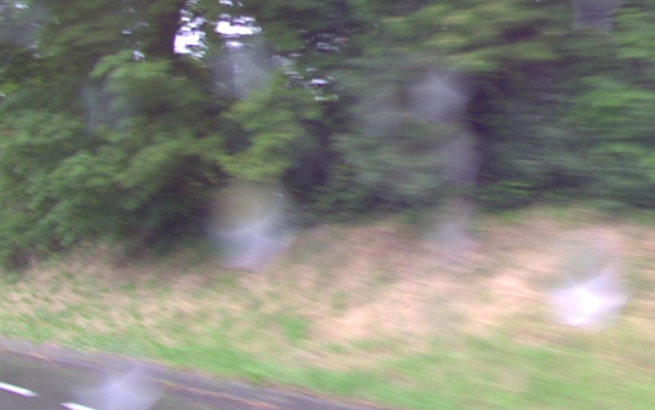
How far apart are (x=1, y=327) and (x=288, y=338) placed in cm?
674

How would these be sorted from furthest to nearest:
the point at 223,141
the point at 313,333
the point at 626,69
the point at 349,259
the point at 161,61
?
1. the point at 223,141
2. the point at 161,61
3. the point at 349,259
4. the point at 313,333
5. the point at 626,69

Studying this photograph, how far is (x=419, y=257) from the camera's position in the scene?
9.64 meters

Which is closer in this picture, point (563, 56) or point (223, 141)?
point (563, 56)

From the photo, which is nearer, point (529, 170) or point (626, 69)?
point (626, 69)

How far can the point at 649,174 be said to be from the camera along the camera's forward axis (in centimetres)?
778

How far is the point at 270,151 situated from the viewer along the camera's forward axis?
436 inches

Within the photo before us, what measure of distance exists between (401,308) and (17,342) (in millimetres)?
6983

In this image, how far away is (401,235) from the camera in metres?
10.4

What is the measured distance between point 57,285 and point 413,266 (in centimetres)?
899

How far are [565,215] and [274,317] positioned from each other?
3799mm

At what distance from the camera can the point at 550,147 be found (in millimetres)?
8672

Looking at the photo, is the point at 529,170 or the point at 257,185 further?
the point at 257,185

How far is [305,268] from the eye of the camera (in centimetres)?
1128

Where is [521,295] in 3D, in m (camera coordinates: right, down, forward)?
(1.95, 0.88, 7.71)

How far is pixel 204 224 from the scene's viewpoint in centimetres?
1408

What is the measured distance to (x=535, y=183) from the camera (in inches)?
352

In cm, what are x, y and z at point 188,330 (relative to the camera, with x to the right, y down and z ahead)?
(-175, 158, 1056)

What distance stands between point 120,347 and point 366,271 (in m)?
3.39

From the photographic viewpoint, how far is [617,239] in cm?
780

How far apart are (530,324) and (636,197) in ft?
6.38

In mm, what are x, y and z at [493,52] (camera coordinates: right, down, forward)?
(1697, -1505, 7917)

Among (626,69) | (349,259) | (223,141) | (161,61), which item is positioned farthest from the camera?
(223,141)
